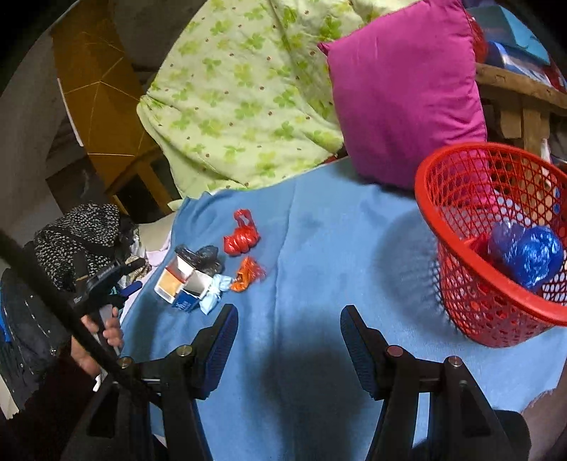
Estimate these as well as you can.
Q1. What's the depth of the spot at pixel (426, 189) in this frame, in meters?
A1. 0.148 m

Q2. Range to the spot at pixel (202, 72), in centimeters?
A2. 76.8 cm

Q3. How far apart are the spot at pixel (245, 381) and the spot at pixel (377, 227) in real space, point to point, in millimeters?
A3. 309 mm

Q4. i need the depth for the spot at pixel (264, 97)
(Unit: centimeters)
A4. 83.3 cm

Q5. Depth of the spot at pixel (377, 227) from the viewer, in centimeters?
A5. 34.5 cm

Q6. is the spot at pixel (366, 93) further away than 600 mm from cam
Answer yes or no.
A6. no

